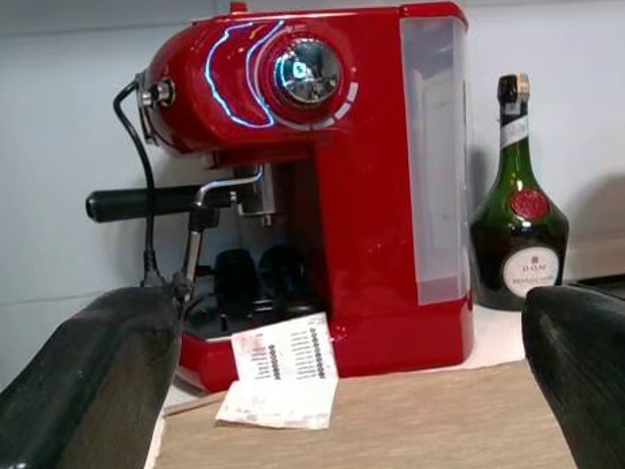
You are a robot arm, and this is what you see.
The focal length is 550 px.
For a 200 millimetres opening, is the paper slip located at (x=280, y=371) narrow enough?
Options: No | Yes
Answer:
Yes
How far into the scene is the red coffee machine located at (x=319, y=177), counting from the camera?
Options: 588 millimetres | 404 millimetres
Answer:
404 millimetres
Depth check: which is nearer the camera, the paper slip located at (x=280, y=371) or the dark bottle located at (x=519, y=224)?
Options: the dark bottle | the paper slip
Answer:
the paper slip
